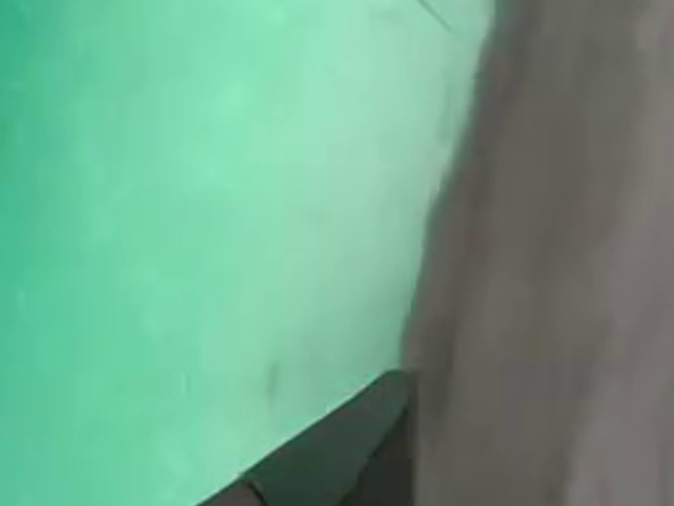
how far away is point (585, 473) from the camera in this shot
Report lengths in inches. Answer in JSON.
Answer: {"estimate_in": 7.1}
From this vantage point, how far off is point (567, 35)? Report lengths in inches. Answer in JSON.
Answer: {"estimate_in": 7.3}
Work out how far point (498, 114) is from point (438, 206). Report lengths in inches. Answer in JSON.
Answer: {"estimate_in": 1.0}
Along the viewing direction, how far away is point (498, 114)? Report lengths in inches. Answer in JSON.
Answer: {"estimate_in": 7.5}
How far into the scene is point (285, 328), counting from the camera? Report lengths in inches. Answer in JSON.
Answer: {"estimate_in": 7.9}
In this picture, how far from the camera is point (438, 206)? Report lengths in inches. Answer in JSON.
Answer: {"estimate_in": 7.6}
